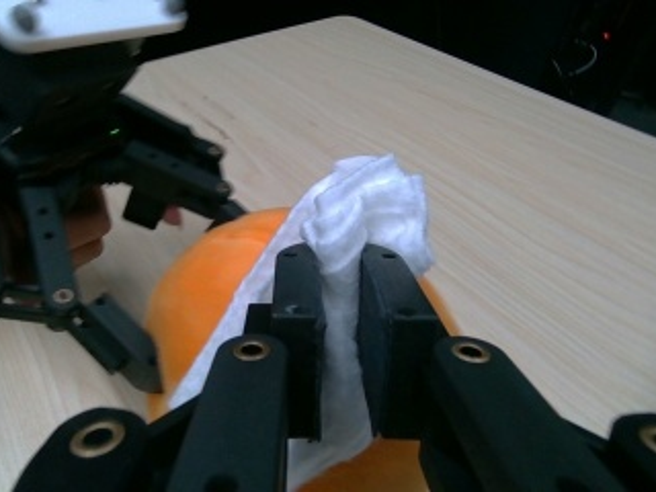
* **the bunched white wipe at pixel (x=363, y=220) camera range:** 114 mm
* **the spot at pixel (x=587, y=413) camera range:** 239 mm
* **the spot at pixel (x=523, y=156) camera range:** 415 mm
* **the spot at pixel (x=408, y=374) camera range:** 76 mm
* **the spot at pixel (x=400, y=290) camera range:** 83 mm
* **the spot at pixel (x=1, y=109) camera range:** 151 mm
